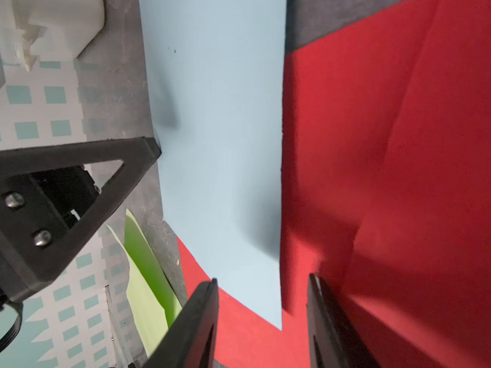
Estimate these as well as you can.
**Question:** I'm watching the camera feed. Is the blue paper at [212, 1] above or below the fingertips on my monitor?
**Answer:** Above

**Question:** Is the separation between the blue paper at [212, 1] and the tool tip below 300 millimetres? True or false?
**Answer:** True

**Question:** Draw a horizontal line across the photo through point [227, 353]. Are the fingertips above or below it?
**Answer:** Above

